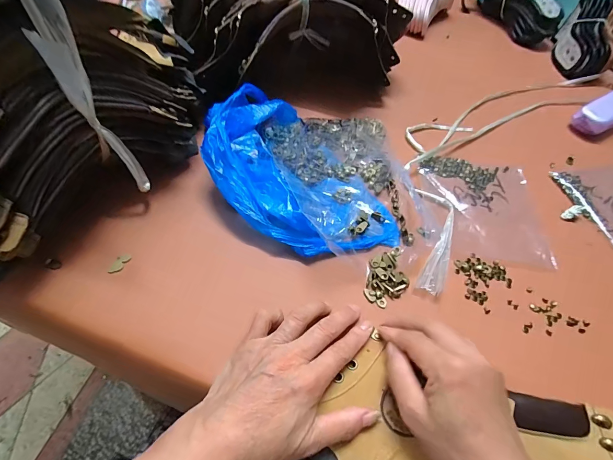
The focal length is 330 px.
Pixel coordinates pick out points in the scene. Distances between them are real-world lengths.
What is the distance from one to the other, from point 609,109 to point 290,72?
0.471 meters

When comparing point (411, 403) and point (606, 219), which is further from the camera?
point (606, 219)

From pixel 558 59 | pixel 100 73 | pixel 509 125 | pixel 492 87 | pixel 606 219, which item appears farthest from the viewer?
pixel 492 87

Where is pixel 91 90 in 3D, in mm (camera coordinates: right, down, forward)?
(-185, -120, 282)

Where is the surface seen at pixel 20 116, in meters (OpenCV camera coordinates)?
(-0.222, -0.088, 0.254)

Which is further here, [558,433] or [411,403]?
[558,433]

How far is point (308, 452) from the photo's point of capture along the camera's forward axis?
0.225 metres

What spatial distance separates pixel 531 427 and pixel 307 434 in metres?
0.178

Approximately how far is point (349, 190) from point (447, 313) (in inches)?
6.82

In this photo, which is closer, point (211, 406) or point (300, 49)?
point (211, 406)

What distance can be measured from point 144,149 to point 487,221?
0.391 meters

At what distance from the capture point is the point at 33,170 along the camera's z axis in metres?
0.267

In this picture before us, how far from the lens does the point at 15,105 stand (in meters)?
0.252

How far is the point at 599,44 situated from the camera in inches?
21.20

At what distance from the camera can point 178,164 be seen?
1.298ft

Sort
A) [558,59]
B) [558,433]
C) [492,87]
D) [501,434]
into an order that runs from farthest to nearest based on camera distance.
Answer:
1. [492,87]
2. [558,59]
3. [558,433]
4. [501,434]

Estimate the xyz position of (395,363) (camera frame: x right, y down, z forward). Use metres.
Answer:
(0.070, 0.104, 0.255)

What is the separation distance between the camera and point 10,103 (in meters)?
0.249

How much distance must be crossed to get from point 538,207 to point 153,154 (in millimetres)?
455

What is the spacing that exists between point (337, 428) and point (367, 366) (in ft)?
0.192

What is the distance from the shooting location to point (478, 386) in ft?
0.699

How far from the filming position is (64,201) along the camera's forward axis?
0.994 ft

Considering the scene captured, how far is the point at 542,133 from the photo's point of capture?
0.481 meters
